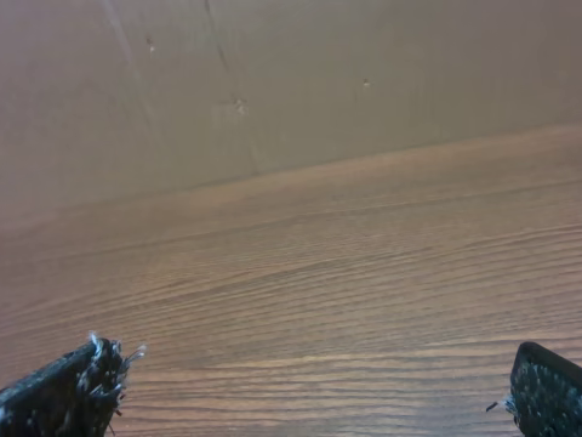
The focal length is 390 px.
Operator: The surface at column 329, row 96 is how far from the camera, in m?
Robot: Estimated at 0.577 m.
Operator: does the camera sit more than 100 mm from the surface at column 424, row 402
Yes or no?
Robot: Yes.
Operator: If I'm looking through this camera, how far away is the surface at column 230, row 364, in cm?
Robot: Estimated at 32.8 cm.
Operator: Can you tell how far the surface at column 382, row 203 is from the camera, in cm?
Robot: Roughly 48.2 cm.
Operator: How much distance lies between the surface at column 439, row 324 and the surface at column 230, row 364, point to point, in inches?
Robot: That's roughly 6.8 in.
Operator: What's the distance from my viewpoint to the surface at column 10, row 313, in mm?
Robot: Looks like 485 mm.
